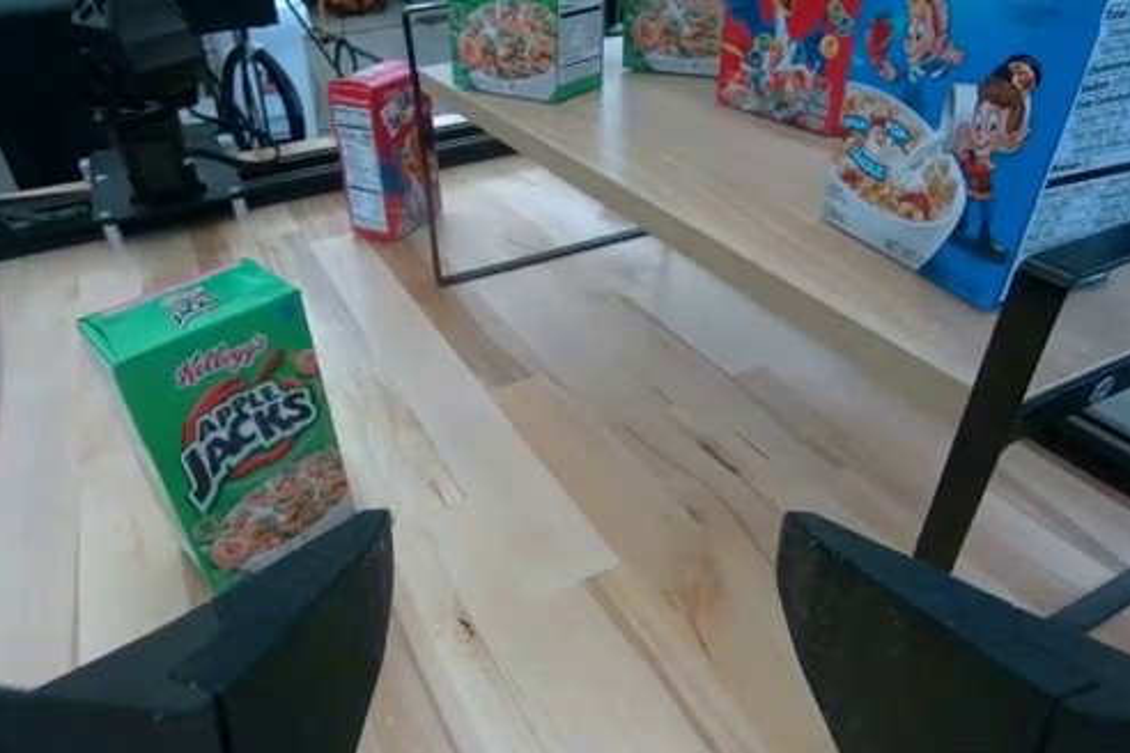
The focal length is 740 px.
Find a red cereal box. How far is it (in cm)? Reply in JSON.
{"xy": [370, 99], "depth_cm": 54.0}
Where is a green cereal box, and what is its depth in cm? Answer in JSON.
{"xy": [203, 347], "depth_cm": 26.5}
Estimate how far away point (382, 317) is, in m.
0.51
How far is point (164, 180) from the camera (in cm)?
64.8
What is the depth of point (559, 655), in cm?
29.0
